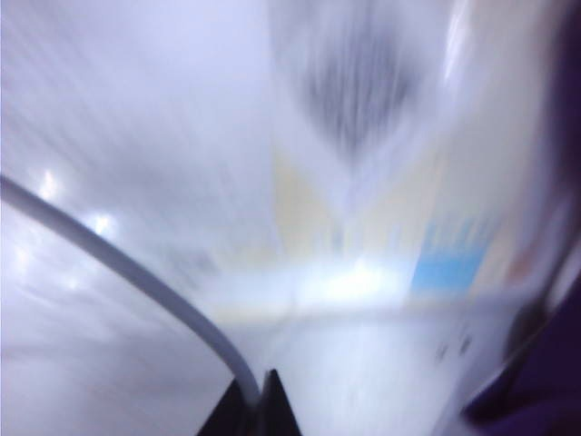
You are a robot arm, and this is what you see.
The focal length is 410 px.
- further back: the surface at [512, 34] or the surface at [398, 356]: surface at [398, 356]
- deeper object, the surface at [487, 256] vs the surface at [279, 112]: surface at [487, 256]
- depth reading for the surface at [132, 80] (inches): 4
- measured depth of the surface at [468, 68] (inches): 5
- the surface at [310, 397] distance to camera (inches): 7
